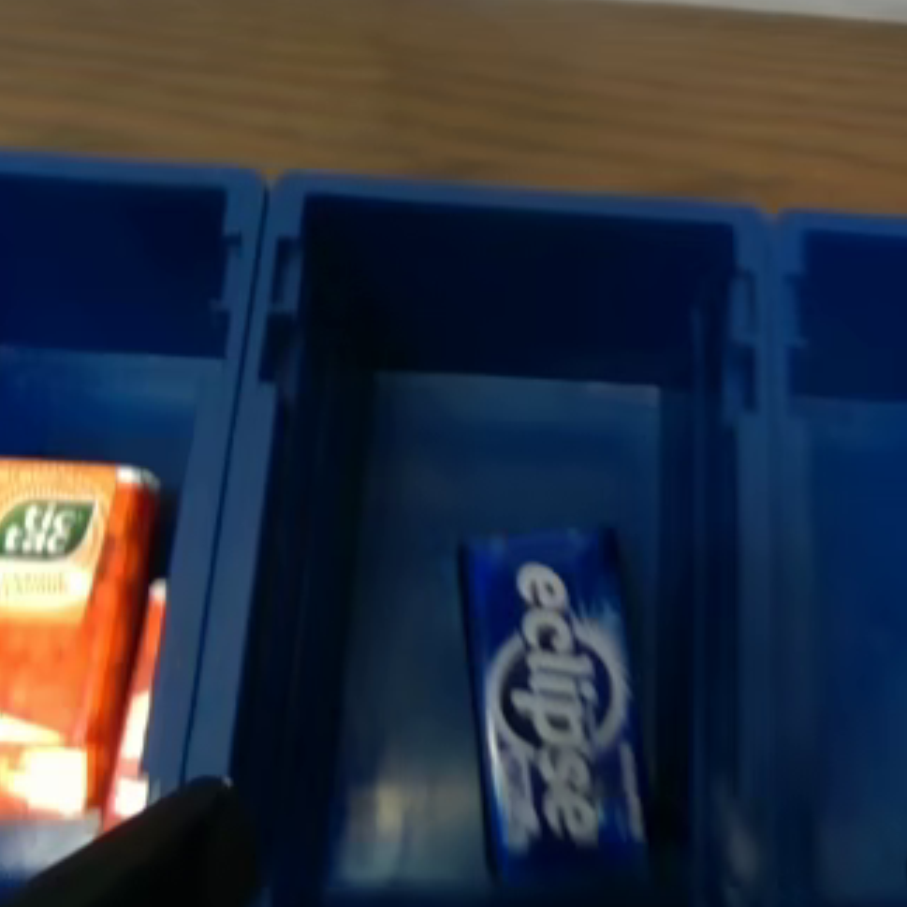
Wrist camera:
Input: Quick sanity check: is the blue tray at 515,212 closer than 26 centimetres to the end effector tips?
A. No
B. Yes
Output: B. Yes
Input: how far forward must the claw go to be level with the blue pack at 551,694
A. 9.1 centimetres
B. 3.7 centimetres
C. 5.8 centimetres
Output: A. 9.1 centimetres
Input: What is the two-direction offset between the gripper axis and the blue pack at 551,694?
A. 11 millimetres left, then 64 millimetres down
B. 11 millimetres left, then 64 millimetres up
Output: A. 11 millimetres left, then 64 millimetres down
